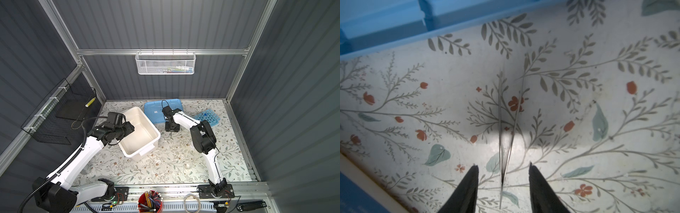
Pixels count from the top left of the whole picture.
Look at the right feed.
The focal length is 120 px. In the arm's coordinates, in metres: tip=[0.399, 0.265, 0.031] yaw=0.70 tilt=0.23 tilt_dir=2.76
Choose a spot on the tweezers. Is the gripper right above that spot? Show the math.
Tweezers: pixel (500, 118)
Going straight down, the gripper lands at: (505, 154)
Error right in the image ~ -0.004 m
Error up in the image ~ 0.035 m
Image right, in the arm's axes = (cos(yaw), sin(yaw)) = (cos(0.70), sin(0.70)) = (0.765, 0.644)
Image up, in the arm's axes = (-sin(yaw), cos(yaw)) = (-0.644, 0.765)
Move = error right * image right + error up * image up = -0.004 * (0.765, 0.644) + 0.035 * (-0.644, 0.765) = (-0.026, 0.024) m
New position = tip + move = (0.399, 0.265) + (-0.026, 0.024) = (0.373, 0.289) m
Length of the move = sqrt((-0.026)**2 + 0.024**2) = 0.035 m
Lined up (within 0.02 m)? 0.035 >= 0.02, so no
